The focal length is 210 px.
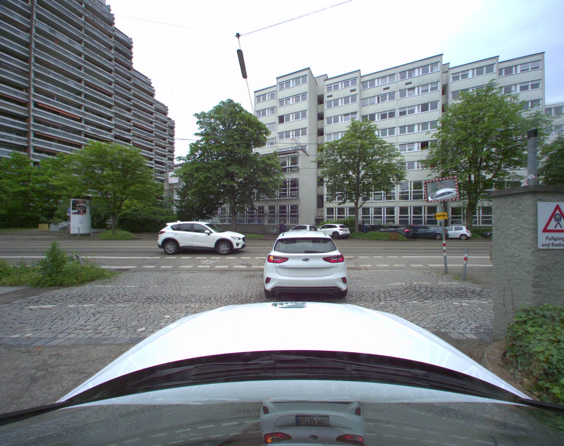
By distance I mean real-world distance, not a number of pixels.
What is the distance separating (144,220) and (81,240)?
7705 mm

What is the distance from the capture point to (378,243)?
16526 millimetres

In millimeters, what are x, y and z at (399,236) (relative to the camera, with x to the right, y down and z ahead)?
(11134, 1386, 20680)

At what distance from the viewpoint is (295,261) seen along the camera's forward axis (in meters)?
4.14

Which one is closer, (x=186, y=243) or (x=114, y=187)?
(x=186, y=243)

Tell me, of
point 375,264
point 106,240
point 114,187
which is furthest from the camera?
point 114,187

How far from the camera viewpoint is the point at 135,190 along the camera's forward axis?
21.7 metres

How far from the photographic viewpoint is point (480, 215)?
3128 centimetres

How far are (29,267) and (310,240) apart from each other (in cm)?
890

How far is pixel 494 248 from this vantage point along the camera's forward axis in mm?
2797

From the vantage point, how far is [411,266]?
8309 mm

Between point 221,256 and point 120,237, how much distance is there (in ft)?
52.5

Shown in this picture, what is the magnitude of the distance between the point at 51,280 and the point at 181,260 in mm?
4184

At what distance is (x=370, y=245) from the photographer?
49.3ft

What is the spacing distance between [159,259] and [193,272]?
10.8ft

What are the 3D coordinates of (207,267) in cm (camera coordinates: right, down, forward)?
(-301, 173, 811)

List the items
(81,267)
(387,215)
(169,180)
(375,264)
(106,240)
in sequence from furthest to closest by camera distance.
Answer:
(169,180) > (387,215) > (106,240) > (375,264) > (81,267)

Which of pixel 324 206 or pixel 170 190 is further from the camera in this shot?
pixel 170 190

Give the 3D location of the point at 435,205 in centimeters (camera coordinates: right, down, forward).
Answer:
(2156, -231, 3043)

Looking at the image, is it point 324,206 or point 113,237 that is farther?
point 324,206

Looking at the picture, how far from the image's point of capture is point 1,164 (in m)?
31.1

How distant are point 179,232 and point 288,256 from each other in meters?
8.46

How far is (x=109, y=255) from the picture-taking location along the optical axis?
1022cm
